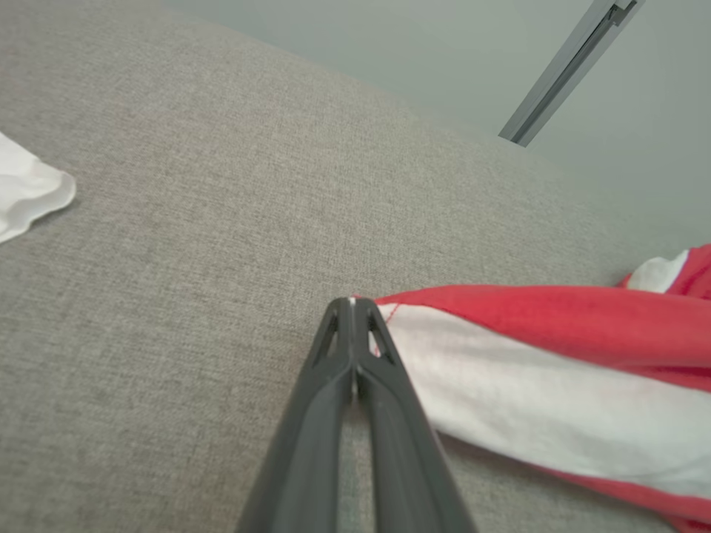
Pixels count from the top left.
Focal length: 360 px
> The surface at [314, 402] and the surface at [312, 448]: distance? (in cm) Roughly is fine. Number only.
1
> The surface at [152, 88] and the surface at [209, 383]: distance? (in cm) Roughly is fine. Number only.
16
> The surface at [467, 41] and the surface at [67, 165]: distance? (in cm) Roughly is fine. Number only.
56
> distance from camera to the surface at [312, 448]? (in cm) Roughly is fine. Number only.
6
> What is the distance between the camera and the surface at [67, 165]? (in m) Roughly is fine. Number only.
0.14
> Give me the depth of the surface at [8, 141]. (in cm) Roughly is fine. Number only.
13
